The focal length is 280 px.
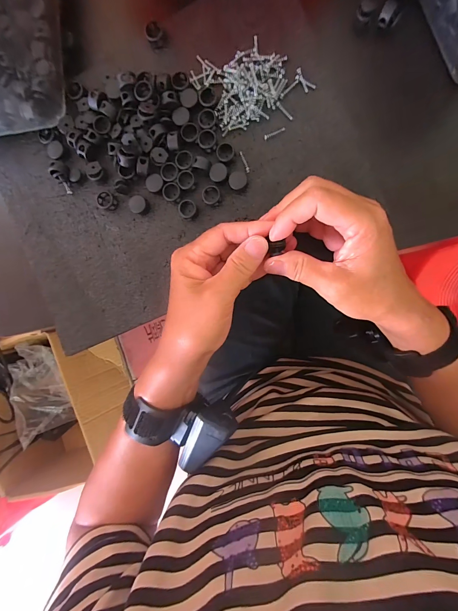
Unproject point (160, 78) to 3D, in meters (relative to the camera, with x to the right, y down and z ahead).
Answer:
(-0.061, -0.204, 0.250)

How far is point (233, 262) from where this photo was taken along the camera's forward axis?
0.207 meters

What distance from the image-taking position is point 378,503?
0.620ft

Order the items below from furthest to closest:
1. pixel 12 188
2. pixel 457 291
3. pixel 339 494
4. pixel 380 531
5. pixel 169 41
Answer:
pixel 457 291 → pixel 12 188 → pixel 169 41 → pixel 339 494 → pixel 380 531

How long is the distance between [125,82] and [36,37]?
0.296ft

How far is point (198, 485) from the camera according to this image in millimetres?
246

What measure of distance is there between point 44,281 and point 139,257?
10.5 cm

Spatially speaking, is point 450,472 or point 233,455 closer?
point 450,472

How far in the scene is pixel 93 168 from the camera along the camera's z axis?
0.877 feet

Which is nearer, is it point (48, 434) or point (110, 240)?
point (110, 240)

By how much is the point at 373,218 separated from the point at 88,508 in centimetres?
34.4

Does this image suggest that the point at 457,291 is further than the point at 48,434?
No

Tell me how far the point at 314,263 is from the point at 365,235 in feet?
0.125

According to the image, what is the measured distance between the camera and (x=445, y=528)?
17.2 cm

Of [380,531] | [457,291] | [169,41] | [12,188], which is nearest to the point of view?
[380,531]

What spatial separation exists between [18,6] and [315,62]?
0.887 ft

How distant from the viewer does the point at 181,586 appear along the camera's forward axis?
0.179 metres

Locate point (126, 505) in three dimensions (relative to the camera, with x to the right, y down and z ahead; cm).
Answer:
(-9.2, 17.8, 24.8)

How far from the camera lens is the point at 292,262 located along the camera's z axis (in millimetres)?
211

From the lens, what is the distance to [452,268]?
0.517 metres

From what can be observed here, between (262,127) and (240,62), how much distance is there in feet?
0.190

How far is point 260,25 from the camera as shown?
0.820ft

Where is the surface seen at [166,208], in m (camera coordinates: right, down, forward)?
(-0.061, -0.095, 0.273)
